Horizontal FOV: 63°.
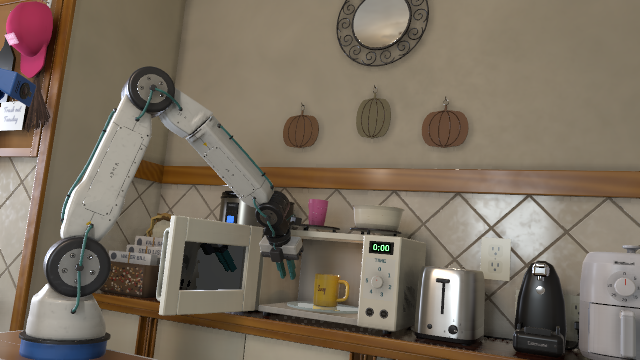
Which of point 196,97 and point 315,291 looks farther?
point 196,97

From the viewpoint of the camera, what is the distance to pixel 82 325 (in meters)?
1.094

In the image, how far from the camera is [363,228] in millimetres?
1511

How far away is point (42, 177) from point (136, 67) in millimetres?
586

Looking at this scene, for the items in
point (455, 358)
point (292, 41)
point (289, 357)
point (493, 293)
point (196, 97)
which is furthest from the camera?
point (196, 97)

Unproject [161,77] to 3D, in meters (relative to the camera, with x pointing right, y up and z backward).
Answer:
(-0.375, 0.242, -1.240)

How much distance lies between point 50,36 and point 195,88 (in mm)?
597

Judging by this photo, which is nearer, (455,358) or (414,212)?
(455,358)

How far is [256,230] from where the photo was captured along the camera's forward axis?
1.564 meters

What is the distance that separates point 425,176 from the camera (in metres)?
1.702

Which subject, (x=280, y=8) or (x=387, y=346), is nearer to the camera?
(x=387, y=346)

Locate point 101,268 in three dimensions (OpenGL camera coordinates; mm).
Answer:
(-472, -191, -1133)

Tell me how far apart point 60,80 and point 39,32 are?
16.4 centimetres

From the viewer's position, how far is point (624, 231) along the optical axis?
4.776ft

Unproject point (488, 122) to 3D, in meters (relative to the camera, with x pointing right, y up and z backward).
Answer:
(0.535, 0.183, -1.666)

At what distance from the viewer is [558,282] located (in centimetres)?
136.9

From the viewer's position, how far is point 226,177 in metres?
1.352

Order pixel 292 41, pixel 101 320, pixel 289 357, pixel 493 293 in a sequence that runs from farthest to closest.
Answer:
1. pixel 292 41
2. pixel 493 293
3. pixel 289 357
4. pixel 101 320

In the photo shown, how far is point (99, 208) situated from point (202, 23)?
1306 mm

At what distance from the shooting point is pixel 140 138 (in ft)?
3.995

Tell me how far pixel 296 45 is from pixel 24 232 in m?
1.152

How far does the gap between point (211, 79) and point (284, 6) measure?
42.1 centimetres

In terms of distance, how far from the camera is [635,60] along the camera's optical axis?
4.983 ft
